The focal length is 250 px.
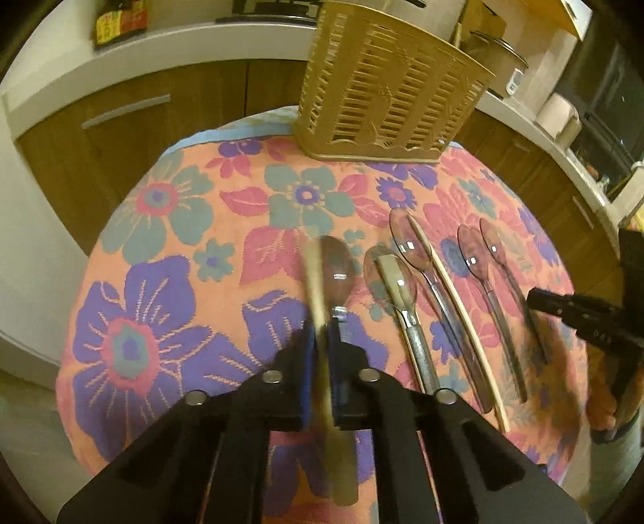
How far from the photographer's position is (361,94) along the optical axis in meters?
0.16

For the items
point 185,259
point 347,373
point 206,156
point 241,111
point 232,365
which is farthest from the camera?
point 241,111

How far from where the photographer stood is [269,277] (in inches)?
5.65

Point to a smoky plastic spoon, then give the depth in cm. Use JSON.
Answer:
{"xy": [336, 270], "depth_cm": 15.4}

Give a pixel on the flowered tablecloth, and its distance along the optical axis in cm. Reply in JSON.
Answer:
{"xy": [161, 282], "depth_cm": 12.4}

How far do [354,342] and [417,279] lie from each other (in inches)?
2.73

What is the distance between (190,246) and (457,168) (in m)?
0.33

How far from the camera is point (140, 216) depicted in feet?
0.46

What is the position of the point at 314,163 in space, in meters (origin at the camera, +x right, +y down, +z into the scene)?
(-0.006, -0.093, 0.207)

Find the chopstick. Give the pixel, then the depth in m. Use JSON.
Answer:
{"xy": [318, 290], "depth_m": 0.142}

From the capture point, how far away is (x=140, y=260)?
4.95 inches

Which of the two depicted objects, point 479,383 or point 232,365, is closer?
point 232,365

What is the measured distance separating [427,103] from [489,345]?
0.22 metres

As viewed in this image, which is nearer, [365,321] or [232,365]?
[232,365]

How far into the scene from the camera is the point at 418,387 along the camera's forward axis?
0.13m

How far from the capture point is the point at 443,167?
0.889 feet

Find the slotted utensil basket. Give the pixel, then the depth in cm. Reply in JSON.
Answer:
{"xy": [387, 85], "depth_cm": 15.5}

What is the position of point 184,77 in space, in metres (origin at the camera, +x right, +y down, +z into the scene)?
(-0.175, -0.241, 0.209)

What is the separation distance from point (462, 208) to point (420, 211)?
7.0 cm

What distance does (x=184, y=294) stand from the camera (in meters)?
0.12

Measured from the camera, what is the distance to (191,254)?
137 mm
